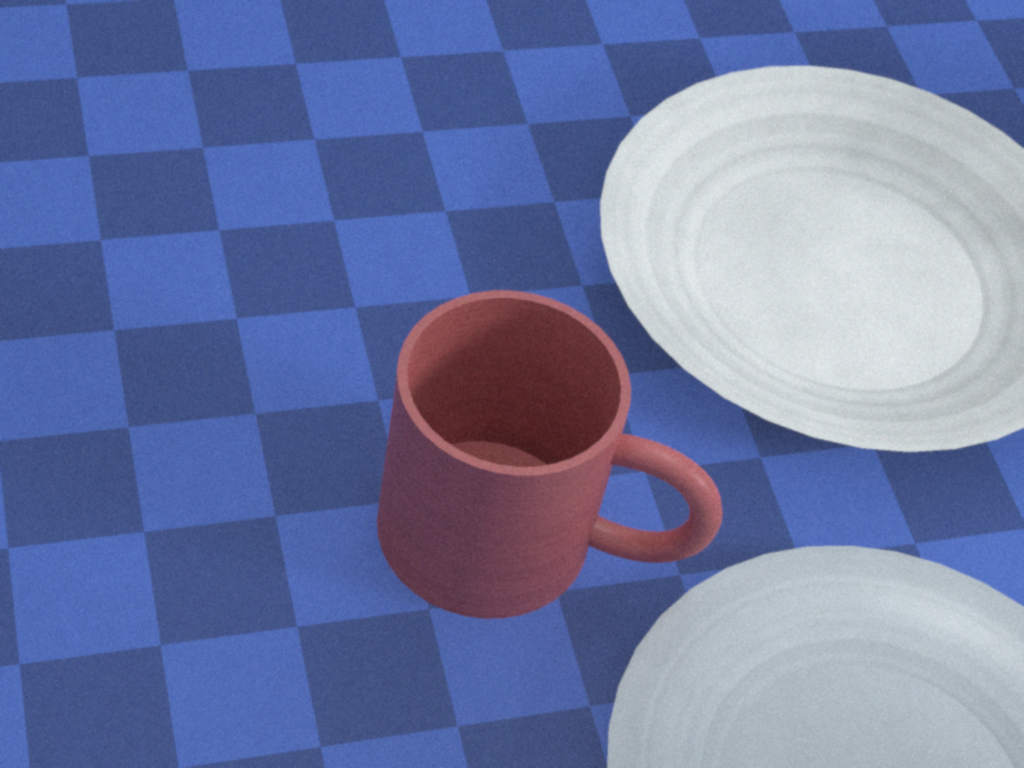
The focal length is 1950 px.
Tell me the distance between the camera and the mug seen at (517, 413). The depth is 63.8 cm.
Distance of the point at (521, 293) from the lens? 59.7 cm.
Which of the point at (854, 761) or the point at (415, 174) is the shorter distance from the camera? Going with the point at (854, 761).
